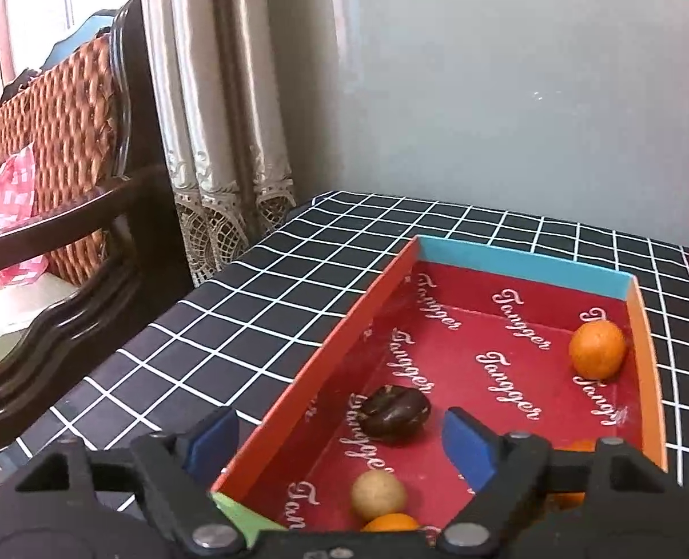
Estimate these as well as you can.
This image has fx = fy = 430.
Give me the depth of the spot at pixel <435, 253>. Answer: 307 mm
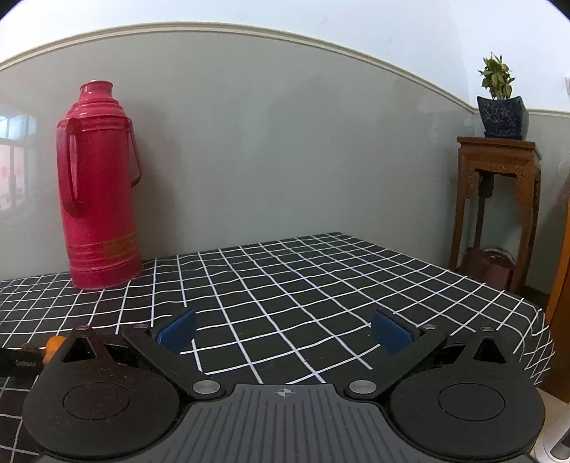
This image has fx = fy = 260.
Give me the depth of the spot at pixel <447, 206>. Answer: 956 mm
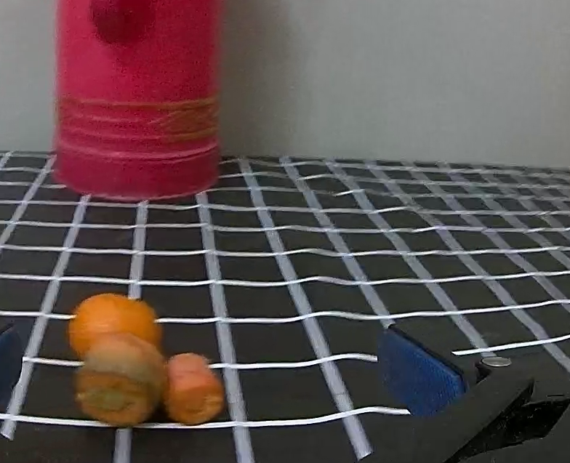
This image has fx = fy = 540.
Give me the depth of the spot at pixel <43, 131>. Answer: 505 mm
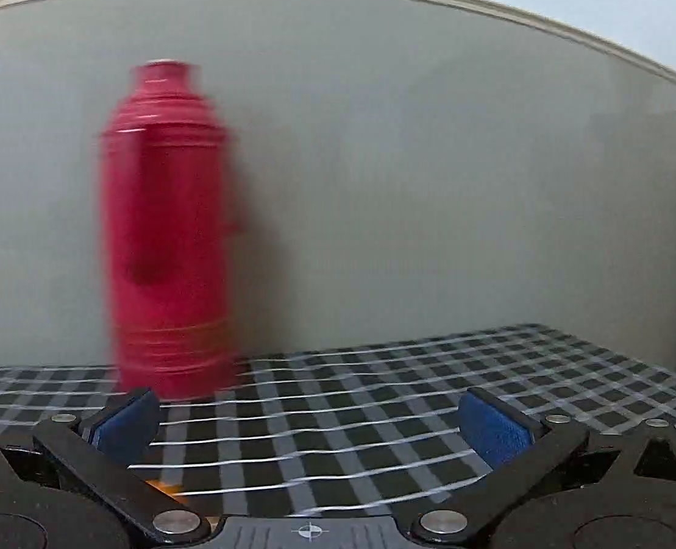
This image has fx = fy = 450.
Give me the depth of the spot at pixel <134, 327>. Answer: 424 mm
